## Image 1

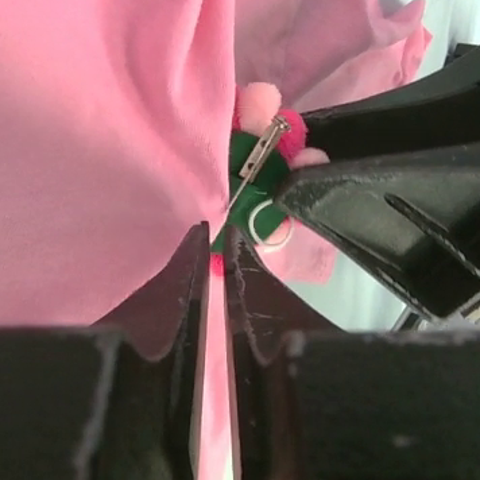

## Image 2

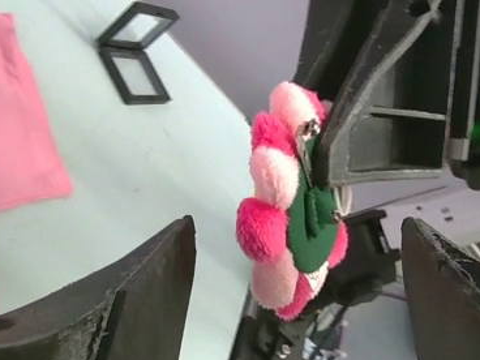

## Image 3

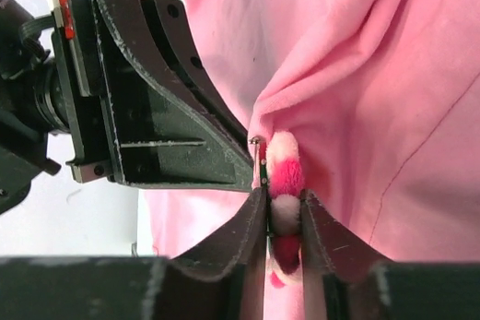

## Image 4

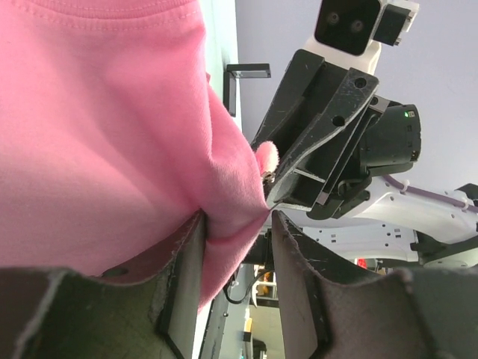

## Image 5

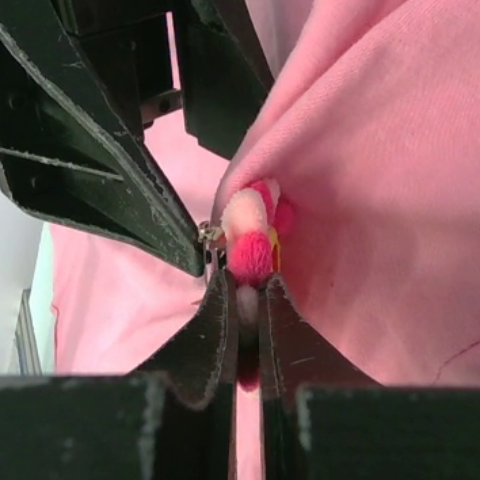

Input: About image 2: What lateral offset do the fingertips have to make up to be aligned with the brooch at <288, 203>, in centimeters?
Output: left 0.2 centimetres
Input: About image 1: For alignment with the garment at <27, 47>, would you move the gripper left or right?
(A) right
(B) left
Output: (B) left
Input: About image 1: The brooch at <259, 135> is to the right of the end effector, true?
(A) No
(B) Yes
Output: (B) Yes
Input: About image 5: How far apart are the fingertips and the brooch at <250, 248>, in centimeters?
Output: 1.7 centimetres
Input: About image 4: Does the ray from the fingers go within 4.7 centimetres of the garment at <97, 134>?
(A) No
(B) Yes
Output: (A) No
